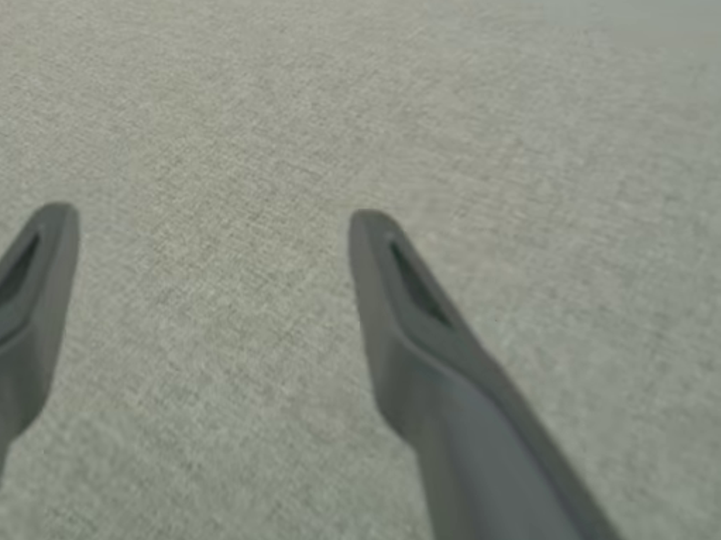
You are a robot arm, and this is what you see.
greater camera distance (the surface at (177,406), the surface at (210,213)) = The surface at (210,213)
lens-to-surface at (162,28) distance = 0.29 metres
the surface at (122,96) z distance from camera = 0.25 metres
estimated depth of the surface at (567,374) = 0.17 metres
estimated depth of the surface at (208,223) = 0.20 metres
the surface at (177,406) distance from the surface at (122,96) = 0.14 metres
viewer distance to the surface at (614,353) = 0.17 metres
